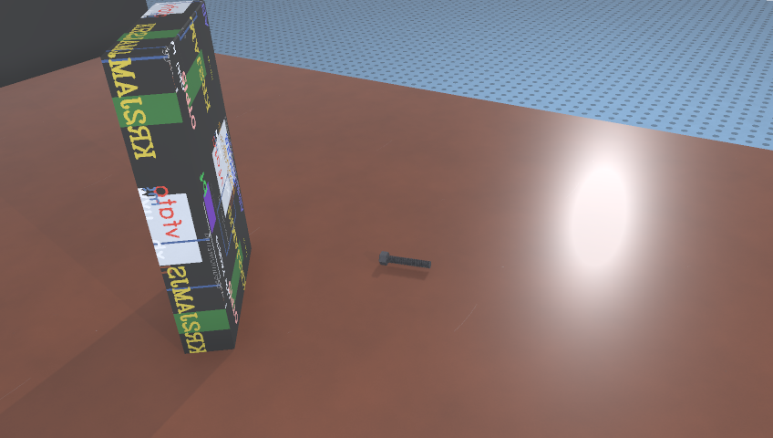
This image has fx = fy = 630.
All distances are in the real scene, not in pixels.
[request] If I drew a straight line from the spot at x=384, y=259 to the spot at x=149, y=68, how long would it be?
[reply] 232 mm.
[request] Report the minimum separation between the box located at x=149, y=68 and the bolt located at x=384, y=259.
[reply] 102 mm.
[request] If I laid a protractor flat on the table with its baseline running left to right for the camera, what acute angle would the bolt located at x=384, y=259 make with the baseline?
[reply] 18°.
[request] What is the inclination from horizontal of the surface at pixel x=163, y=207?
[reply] 90°.
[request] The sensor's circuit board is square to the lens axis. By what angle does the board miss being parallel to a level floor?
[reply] 59°.
